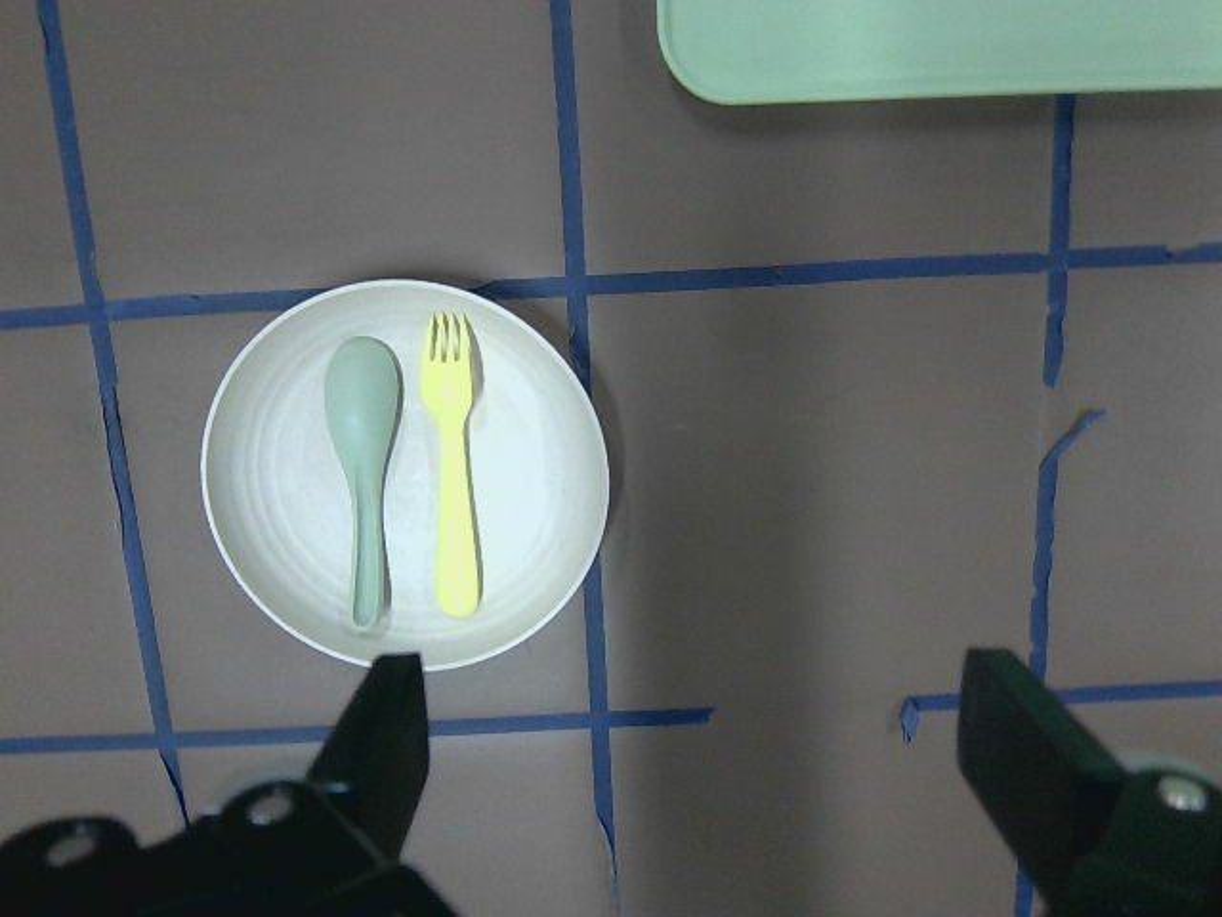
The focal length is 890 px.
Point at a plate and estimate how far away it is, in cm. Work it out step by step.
Position in the image: (539, 478)
Opposite edges: (202, 457), (607, 492)
Size in the image = sqrt((607 - 202)^2 + (492 - 457)^2) = 407 px
Actual size: about 20.2 cm
Distance from the camera = focal length * actual size / size in the image = 890 * 20.2 / 407 = 44.2 cm
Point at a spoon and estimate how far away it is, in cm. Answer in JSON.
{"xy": [365, 478], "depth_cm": 45.4}
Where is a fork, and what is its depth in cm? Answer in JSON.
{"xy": [457, 482], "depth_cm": 45.2}
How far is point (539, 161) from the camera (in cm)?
42.9
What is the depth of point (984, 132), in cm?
42.6
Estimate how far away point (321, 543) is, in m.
0.469
